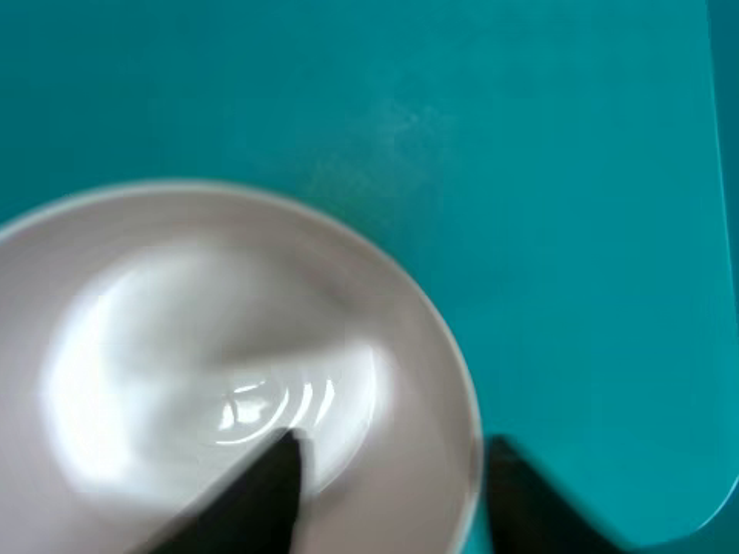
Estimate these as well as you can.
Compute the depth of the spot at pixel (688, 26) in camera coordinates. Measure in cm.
Approximately 16.9 centimetres.
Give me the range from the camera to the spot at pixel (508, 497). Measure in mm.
Approximately 77 millimetres.
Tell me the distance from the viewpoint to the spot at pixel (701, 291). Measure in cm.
Approximately 17.2 centimetres.
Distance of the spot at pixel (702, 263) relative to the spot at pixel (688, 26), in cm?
Approximately 8.4 centimetres.
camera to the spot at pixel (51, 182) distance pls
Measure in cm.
Approximately 15.0 centimetres.
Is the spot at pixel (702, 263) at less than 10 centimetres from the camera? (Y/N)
N.
